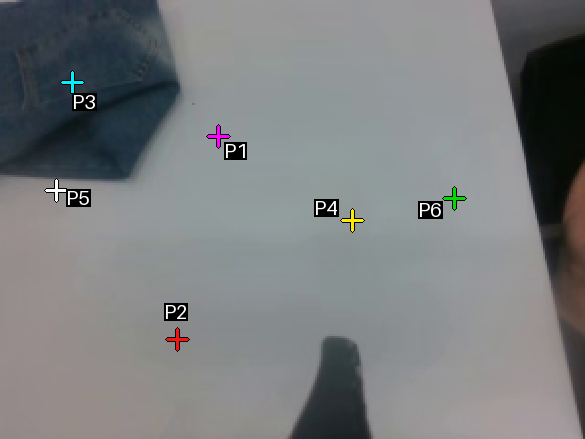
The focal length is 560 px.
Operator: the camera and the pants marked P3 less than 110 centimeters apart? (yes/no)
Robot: yes
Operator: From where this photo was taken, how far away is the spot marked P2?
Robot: approximately 44.7 centimeters
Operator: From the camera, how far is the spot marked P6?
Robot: approximately 50.8 centimeters
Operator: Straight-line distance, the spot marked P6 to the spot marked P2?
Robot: approximately 27.2 centimeters
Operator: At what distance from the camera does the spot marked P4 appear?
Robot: approximately 50.0 centimeters
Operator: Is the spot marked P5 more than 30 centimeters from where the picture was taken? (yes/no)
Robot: yes
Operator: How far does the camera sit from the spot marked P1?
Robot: approximately 55.1 centimeters
